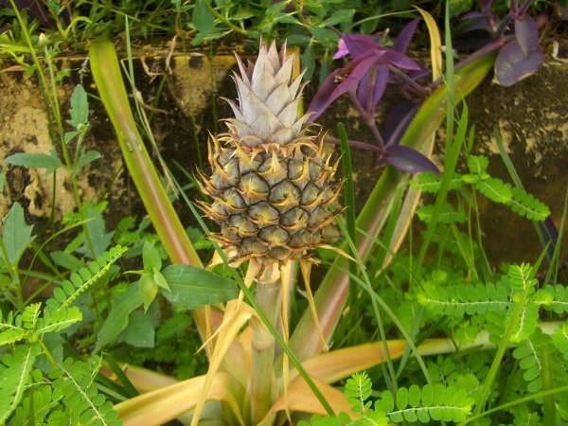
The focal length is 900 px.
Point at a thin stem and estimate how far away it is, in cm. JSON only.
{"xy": [500, 355], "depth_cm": 68.2}
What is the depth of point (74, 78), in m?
1.002
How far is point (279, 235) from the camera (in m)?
0.709
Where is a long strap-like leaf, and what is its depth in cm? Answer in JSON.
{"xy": [378, 210], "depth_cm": 91.1}
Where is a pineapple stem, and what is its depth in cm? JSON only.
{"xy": [264, 351], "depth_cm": 79.6}
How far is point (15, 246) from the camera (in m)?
0.821
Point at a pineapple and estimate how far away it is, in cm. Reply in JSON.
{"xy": [271, 169], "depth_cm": 68.7}
